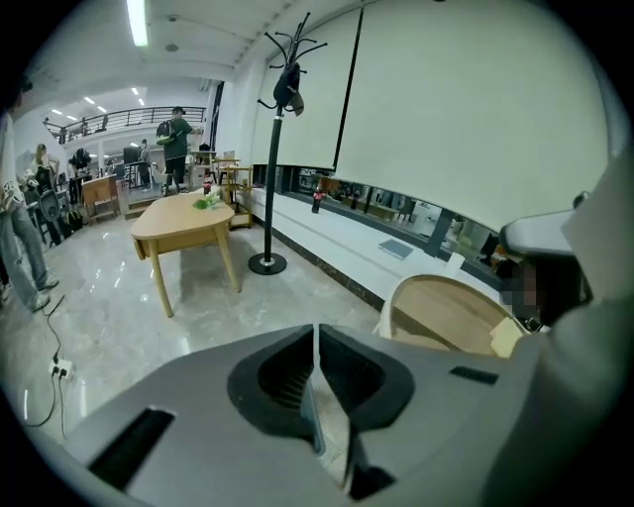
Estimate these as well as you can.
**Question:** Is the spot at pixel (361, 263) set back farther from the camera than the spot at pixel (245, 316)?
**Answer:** Yes.

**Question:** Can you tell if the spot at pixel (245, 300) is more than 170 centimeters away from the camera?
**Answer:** No.

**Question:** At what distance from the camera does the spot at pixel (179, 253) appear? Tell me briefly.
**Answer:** Close to 102.9 centimeters.

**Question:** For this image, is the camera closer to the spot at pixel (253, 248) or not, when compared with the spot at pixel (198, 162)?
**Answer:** Yes.

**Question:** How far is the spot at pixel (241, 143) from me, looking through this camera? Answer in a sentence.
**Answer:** I'd estimate 191.5 centimeters.

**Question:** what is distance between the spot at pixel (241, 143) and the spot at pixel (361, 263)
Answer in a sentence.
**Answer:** It comes to 254.5 centimeters.

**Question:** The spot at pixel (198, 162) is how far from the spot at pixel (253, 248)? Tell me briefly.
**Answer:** Looks like 311.3 centimeters.

